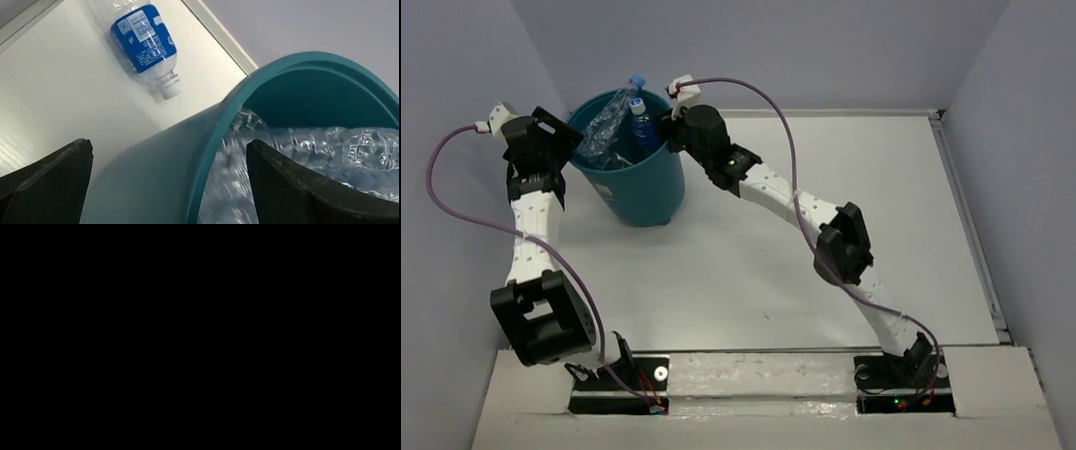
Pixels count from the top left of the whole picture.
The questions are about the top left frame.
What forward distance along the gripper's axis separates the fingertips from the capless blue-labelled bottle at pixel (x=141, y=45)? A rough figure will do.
For the fingertips to be even with the capless blue-labelled bottle at pixel (x=141, y=45), the arm must advance 21 cm.

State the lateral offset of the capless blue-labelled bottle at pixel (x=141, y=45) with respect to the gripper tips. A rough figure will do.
The left-right offset of the capless blue-labelled bottle at pixel (x=141, y=45) with respect to the end effector is 4 cm left.

